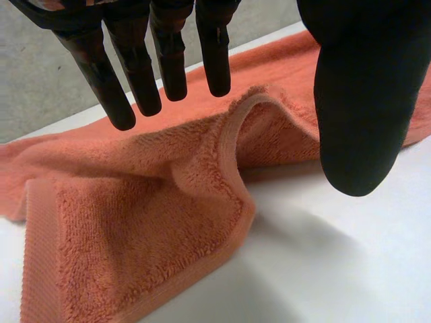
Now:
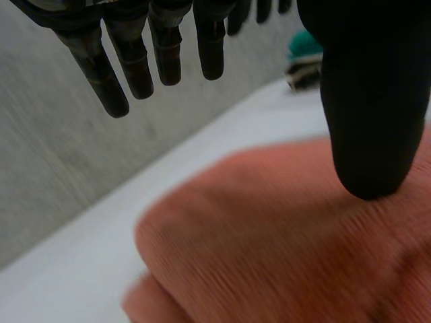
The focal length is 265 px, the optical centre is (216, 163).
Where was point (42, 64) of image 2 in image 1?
out of view
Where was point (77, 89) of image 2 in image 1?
out of view
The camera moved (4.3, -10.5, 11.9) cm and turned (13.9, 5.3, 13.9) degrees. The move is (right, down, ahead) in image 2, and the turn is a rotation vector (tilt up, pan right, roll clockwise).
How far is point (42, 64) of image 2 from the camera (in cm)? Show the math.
Same point in image 1: out of view, so can't triangulate
Depth by eye ≈ 51.1 cm
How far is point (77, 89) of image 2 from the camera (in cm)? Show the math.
Same point in image 1: out of view, so can't triangulate
Depth by eye ≈ 54.8 cm
